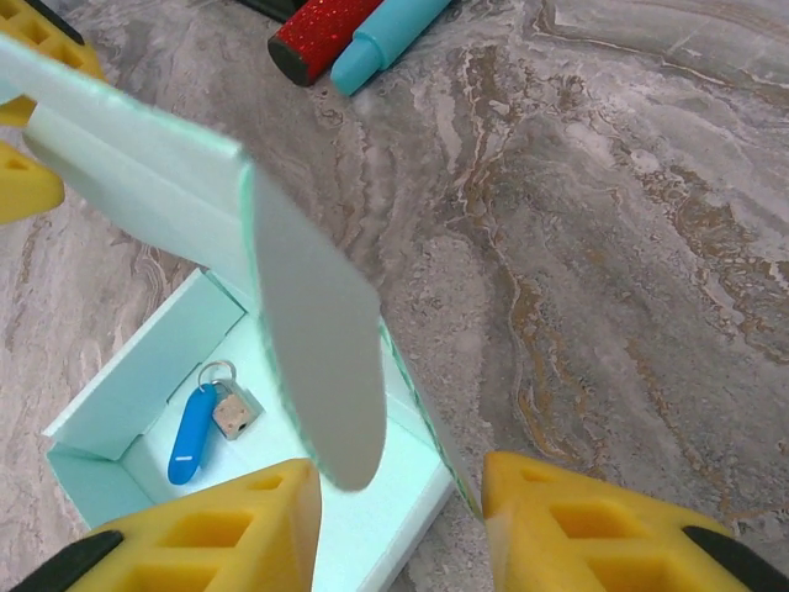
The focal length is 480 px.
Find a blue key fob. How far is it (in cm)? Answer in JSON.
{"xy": [195, 422], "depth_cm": 23.0}
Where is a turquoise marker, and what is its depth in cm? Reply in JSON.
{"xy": [392, 27], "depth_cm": 32.4}
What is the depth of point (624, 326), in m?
0.213
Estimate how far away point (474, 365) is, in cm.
22.2
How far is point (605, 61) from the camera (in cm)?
29.5
